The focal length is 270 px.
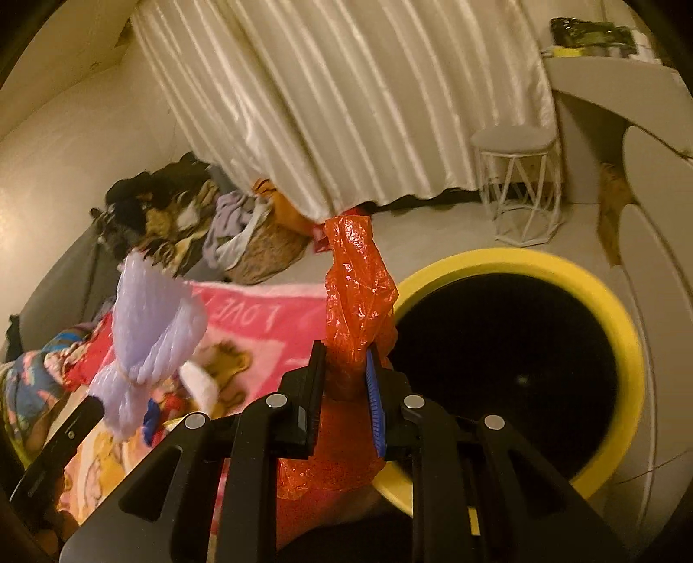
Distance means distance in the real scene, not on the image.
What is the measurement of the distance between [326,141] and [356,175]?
24.9 cm

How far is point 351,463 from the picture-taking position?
0.300ft

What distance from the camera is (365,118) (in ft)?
3.641

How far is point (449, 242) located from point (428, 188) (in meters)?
0.315

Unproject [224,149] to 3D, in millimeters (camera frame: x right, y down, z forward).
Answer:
(-840, -935, 1541)

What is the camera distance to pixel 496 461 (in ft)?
0.154

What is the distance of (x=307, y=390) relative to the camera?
84mm

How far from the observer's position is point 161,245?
1.426m

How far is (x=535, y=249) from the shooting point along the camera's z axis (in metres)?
0.881

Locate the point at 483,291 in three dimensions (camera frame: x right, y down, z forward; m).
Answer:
(0.153, 0.008, 0.268)

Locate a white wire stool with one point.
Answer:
(519, 186)

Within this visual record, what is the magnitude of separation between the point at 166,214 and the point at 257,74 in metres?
1.032

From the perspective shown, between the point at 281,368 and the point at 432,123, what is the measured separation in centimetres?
119.0

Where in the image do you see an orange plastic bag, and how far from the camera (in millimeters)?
[357,298], 113 millimeters

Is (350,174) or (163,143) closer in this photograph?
(350,174)

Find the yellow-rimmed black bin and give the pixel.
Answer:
[623, 329]

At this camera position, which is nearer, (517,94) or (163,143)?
(517,94)

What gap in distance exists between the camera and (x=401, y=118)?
40.64 inches

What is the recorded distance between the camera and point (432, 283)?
0.275 metres

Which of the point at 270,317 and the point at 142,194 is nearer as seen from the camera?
the point at 270,317
